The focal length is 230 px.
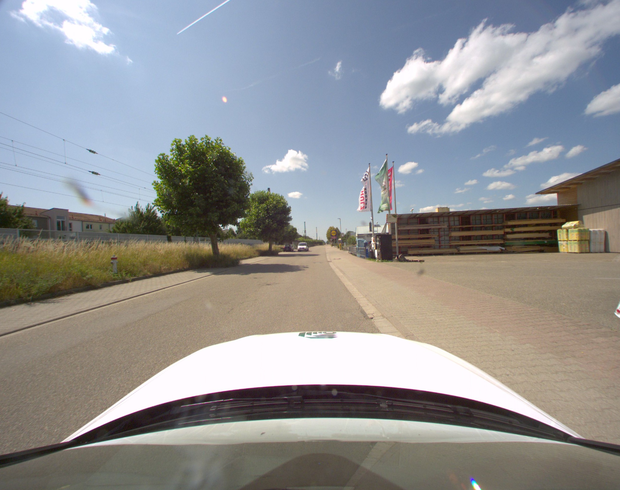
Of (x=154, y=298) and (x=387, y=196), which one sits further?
(x=387, y=196)

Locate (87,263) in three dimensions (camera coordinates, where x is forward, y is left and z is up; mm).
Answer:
(9040, 8828, -751)

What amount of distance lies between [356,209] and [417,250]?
57.2 feet

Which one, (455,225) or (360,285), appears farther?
(455,225)

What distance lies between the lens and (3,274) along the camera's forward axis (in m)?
6.66

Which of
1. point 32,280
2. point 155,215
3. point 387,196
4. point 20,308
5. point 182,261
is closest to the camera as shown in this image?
point 20,308

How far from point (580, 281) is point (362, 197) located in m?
14.3

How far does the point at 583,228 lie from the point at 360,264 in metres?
28.3

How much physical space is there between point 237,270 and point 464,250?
30.4 m

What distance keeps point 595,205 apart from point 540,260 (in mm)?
15265

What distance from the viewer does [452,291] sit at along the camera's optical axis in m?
6.41

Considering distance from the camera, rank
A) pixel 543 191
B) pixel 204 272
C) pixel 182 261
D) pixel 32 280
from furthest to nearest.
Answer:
pixel 543 191 → pixel 182 261 → pixel 204 272 → pixel 32 280

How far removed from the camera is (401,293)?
6.70m

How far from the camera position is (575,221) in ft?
87.9

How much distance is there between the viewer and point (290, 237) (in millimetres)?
49805

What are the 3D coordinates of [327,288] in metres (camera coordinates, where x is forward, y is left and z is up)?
(8.02, -0.46, -1.54)

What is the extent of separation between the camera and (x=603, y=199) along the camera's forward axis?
25.6m

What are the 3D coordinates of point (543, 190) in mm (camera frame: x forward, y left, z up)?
(30767, -30328, 6962)

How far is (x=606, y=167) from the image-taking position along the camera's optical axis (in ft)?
76.4

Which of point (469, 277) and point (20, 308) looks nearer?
point (20, 308)

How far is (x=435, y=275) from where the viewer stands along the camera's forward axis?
923cm

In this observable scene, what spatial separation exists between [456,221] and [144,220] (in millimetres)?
50067

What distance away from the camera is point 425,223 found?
3391 cm
